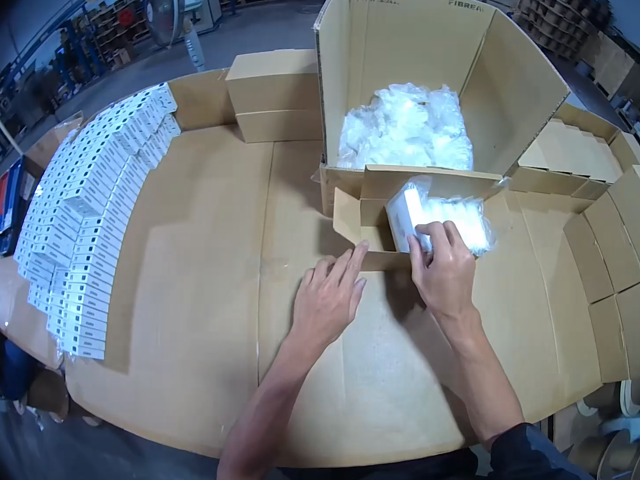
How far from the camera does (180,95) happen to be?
1.962ft

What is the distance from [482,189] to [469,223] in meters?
0.06

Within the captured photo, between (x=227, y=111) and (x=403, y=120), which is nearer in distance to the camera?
(x=403, y=120)

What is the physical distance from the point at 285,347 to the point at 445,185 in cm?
34.2

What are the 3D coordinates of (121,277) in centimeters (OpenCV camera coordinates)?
(-46.1, 8.2, 49.5)

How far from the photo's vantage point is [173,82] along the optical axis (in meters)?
0.57

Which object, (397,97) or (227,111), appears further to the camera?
(227,111)

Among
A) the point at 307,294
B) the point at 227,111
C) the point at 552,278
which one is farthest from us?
the point at 227,111

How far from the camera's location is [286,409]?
328 millimetres

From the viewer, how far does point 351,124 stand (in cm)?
60.0

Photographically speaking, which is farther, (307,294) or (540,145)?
(540,145)

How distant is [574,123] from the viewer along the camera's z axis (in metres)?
0.49

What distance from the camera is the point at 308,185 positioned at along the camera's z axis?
0.56 meters

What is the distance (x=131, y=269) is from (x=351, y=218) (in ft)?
1.64

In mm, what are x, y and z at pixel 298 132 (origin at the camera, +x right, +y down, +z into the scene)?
(-54, -246, 586)

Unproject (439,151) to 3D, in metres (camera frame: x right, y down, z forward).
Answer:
(0.256, -0.197, 0.526)

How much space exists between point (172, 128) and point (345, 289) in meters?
0.66

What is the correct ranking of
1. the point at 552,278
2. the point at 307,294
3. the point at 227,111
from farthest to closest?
the point at 227,111, the point at 552,278, the point at 307,294

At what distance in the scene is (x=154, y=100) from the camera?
20.32 inches

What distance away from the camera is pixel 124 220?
1.773 feet

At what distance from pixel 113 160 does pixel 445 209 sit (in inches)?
28.41

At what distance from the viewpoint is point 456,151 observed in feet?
1.58

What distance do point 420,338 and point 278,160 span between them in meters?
0.47
